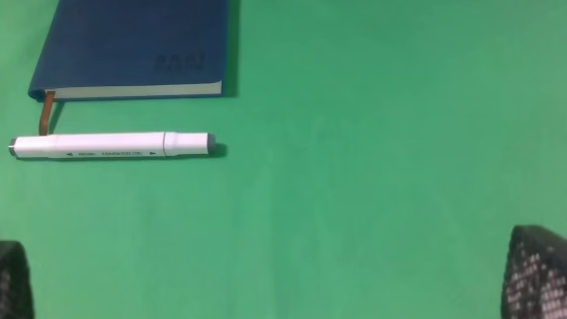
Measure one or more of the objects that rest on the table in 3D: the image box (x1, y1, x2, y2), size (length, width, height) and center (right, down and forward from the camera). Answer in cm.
1. white marker pen: [9, 132, 216, 159], [15.1, 1.5, 2.1], [-12.6, -0.7, 44.4] cm

